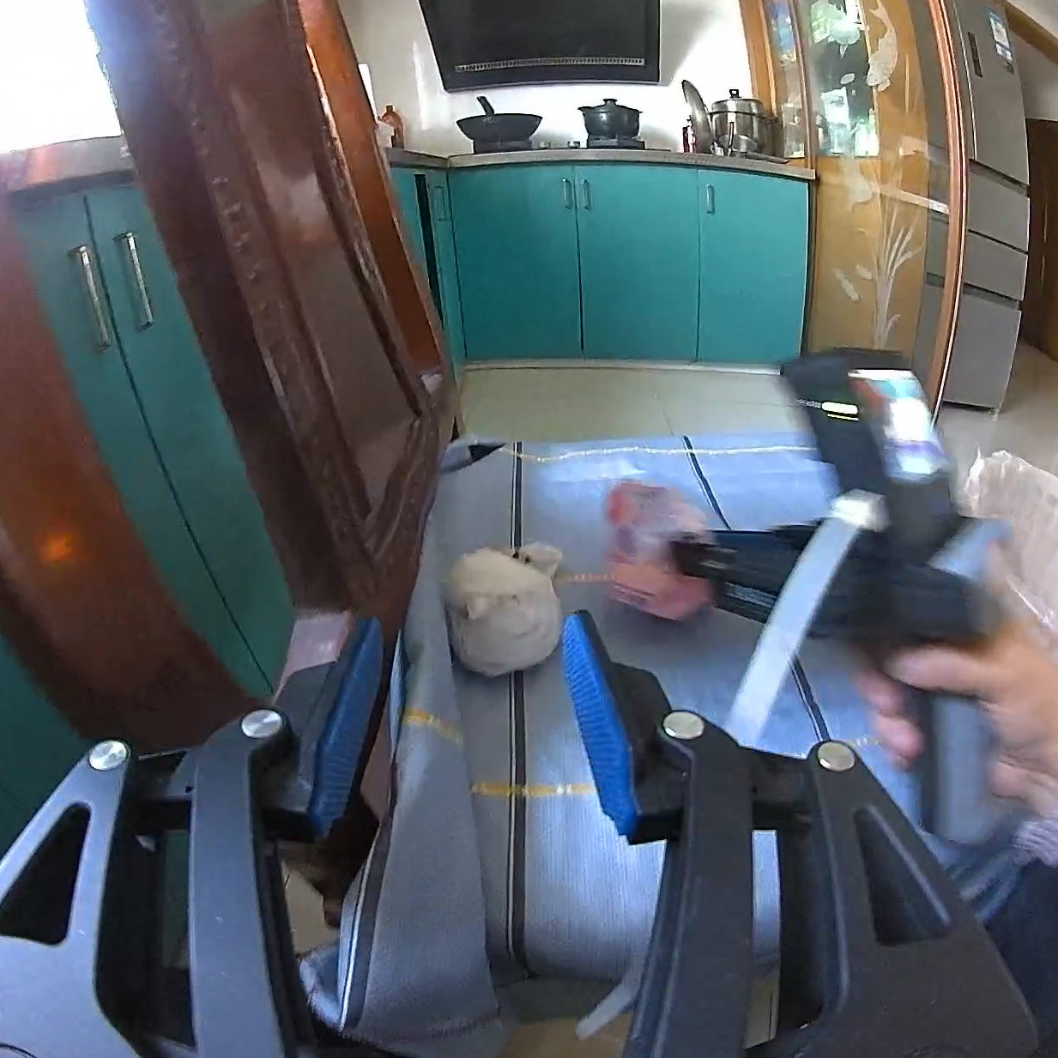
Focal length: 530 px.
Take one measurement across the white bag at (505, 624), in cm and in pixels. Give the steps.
Physical size ~ 6.9 cm
Edge pixels: (501, 548), (508, 673)
Size in pixels = sqrt((508 - 501)**2 + (673 - 548)**2) = 125 px
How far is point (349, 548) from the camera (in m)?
0.21
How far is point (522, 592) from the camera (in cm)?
26.7
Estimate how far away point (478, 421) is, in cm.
156.6
